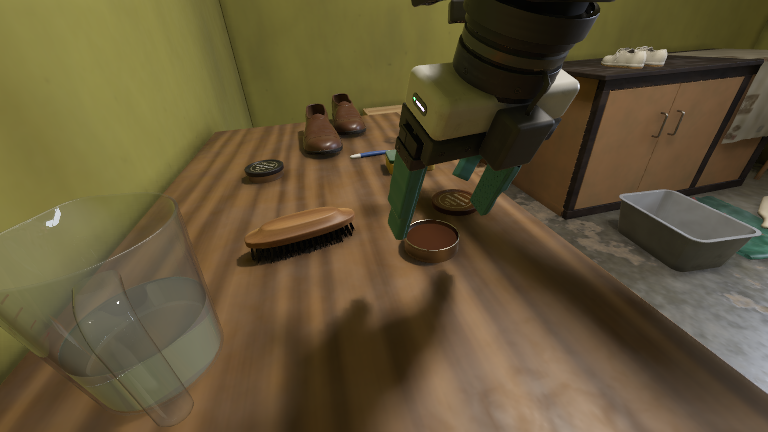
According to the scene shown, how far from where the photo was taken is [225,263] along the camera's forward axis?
409 millimetres

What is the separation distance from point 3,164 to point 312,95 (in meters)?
1.513

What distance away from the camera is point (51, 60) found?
16.11 inches

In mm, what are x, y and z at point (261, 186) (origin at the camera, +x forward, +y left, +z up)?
(616, 245, 59)

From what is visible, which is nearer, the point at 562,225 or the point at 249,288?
the point at 249,288

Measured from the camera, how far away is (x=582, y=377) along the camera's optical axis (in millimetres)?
254

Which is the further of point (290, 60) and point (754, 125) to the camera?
point (754, 125)

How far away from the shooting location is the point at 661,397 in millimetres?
238

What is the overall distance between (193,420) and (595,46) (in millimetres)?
2594

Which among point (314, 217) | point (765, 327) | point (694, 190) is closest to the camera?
point (314, 217)

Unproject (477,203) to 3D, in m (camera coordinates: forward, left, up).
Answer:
(0.331, -0.100, 0.013)

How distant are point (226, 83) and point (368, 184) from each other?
3.523ft

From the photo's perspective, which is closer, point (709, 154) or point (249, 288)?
point (249, 288)

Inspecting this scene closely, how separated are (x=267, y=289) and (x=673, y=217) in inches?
82.35

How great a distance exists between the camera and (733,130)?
5.707ft

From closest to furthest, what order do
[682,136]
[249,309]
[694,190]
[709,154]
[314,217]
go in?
[249,309] → [314,217] → [682,136] → [709,154] → [694,190]

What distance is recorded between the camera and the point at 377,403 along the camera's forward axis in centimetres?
24.5

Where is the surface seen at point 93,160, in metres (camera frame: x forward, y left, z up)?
(0.455, 0.429, 0.082)

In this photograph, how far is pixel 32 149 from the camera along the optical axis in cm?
36.0

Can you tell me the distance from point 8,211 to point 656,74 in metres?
2.114

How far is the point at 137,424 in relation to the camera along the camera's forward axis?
0.790ft

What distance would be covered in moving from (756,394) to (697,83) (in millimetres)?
2009

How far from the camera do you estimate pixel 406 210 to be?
26.1cm
